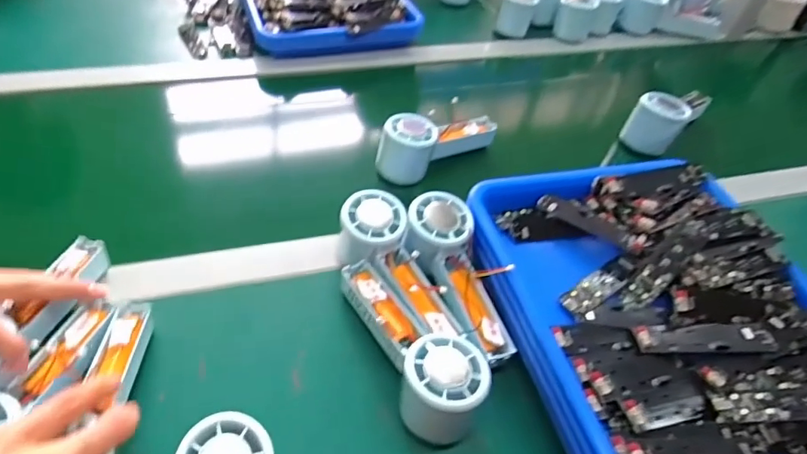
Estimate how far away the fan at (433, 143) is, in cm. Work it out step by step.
Edges: (379, 138), (490, 143)
Physical size ≈ 12.8 cm
Size in pixels = √((490 − 379)² + (143 − 138)²) = 111 px
Focal length ≈ 500 px
Depth = focal length × physical size ÷ size in pixels = 500 × 12.8 ÷ 111 = 57.7 cm
